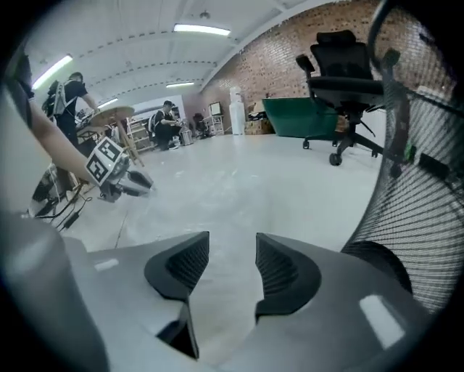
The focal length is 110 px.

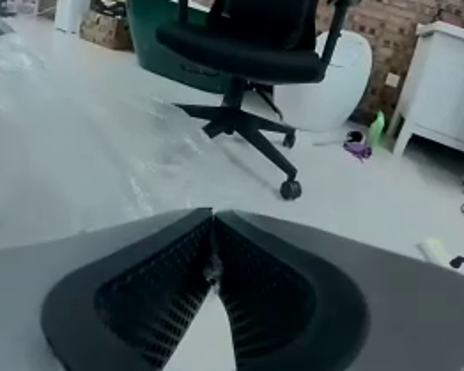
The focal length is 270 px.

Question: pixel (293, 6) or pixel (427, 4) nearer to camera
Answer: pixel (293, 6)

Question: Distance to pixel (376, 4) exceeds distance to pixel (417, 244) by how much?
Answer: 0.61 meters

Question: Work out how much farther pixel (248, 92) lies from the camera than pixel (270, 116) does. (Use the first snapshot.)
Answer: 0.84 meters

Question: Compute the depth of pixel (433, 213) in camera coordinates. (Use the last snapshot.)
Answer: 1.00 meters

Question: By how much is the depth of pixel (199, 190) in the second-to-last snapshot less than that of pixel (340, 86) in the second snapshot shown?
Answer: 0.95 meters

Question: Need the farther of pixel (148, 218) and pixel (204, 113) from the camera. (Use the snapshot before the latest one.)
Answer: pixel (204, 113)

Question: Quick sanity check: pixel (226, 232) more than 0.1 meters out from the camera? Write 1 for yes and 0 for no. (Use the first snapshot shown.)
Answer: 1

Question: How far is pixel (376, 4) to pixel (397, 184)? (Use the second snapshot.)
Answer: 1.27 meters

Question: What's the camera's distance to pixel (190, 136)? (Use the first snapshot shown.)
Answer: 2.29 meters

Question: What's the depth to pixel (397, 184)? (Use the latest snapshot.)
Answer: 1.17 meters

